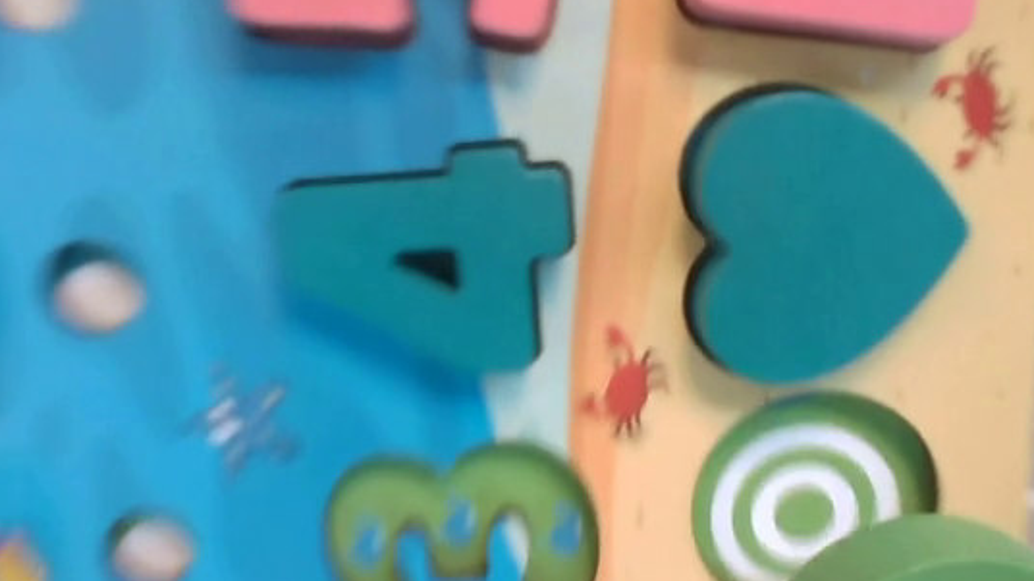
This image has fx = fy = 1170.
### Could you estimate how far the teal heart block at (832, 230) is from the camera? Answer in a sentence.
The depth at the teal heart block at (832, 230) is 14.4 cm.

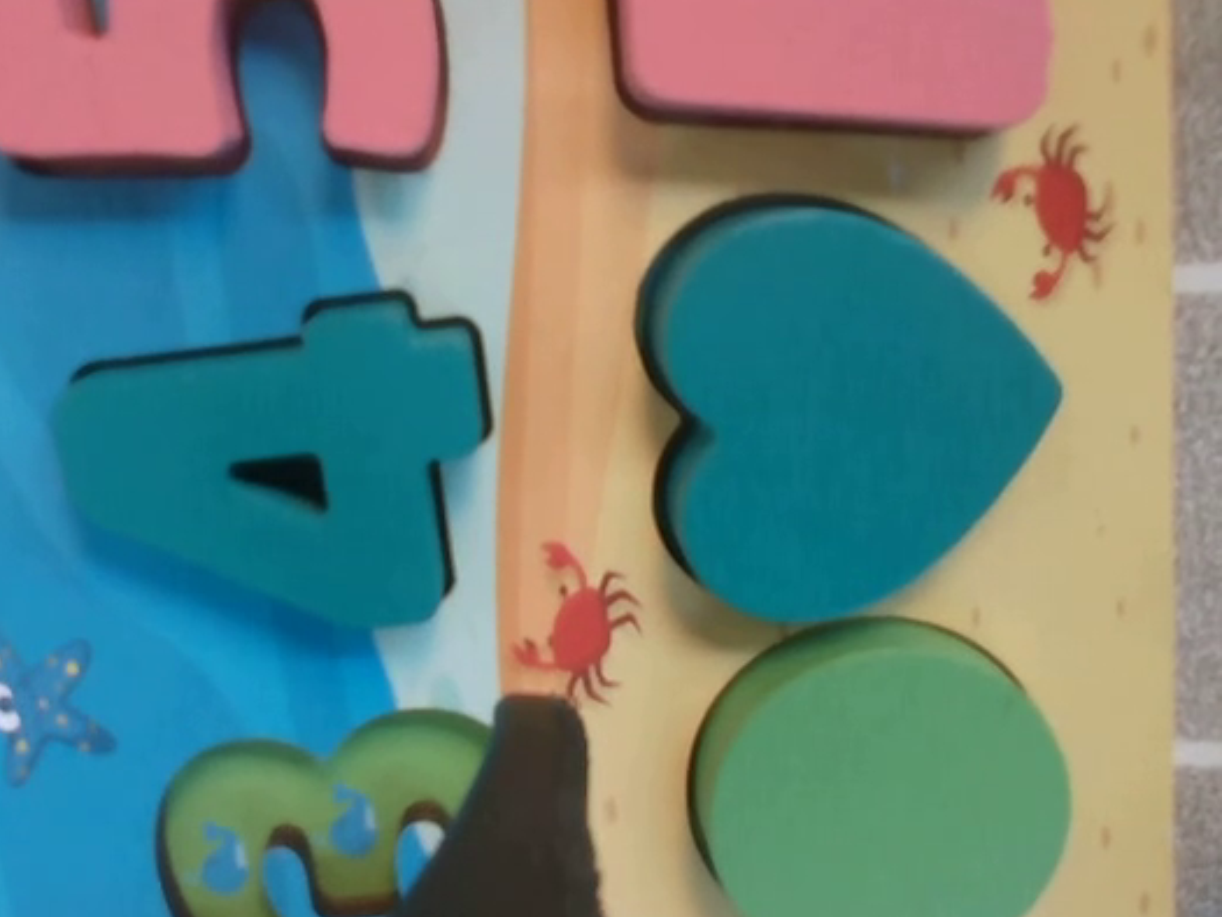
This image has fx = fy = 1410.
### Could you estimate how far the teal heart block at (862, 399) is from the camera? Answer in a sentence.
The depth at the teal heart block at (862, 399) is 12.0 cm.

